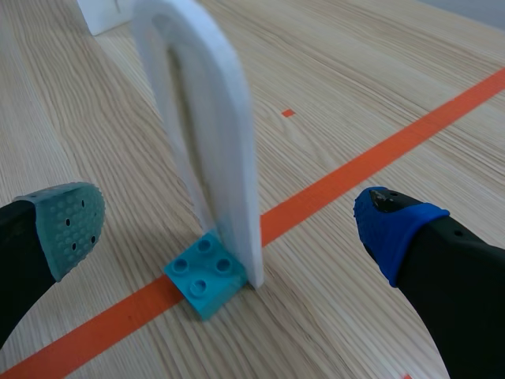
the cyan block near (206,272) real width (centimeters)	3
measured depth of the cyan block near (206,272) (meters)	0.16
